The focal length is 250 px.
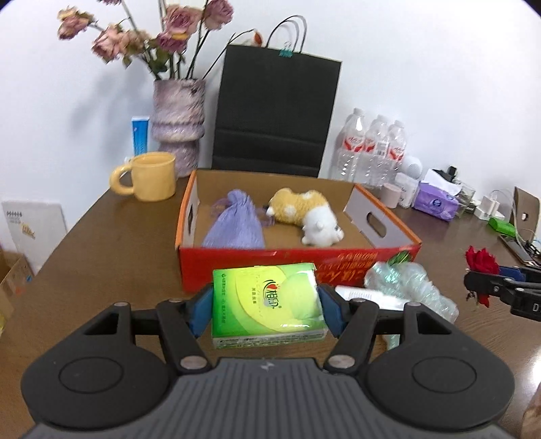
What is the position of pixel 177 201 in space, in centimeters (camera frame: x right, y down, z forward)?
(-18.2, -5.0, 47.8)

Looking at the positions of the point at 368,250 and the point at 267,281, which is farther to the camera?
the point at 368,250

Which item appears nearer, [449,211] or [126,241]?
[126,241]

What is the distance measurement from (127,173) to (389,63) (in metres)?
0.781

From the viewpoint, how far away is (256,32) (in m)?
0.485

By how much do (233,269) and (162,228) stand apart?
28.9 cm

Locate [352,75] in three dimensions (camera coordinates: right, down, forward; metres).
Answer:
(0.230, -0.417, 0.577)

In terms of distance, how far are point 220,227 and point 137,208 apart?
185 millimetres

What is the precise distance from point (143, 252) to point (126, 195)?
208 mm

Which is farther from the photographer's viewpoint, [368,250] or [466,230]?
[466,230]

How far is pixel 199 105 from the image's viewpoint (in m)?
0.513

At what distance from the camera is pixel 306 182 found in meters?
0.482

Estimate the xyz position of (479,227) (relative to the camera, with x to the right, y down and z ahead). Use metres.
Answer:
(0.707, 0.002, 0.629)

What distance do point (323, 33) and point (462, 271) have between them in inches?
26.06

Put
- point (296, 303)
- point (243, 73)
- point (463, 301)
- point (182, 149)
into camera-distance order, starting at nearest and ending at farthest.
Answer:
point (296, 303)
point (463, 301)
point (243, 73)
point (182, 149)

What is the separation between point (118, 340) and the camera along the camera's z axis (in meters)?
0.061

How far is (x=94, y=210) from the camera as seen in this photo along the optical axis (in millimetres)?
404

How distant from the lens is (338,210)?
53.0 cm

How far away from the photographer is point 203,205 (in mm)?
462

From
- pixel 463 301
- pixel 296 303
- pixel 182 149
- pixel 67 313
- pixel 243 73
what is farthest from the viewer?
pixel 182 149

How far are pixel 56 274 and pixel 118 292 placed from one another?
116mm

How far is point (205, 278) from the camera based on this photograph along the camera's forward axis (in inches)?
10.68

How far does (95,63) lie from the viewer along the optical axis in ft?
1.565
